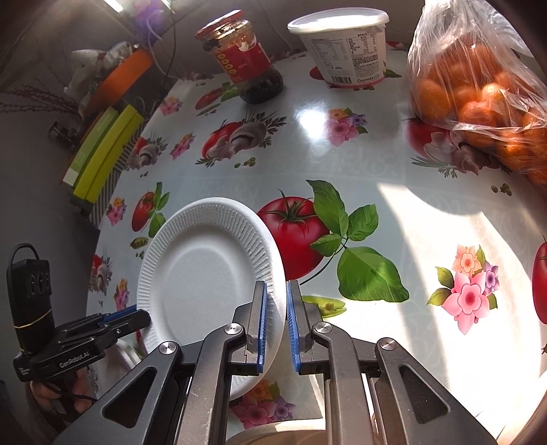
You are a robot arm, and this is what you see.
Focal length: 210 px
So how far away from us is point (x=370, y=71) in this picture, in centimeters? ~16.5 centimeters.
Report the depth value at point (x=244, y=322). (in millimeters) ~88 millimeters.
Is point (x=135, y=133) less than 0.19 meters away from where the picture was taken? No.
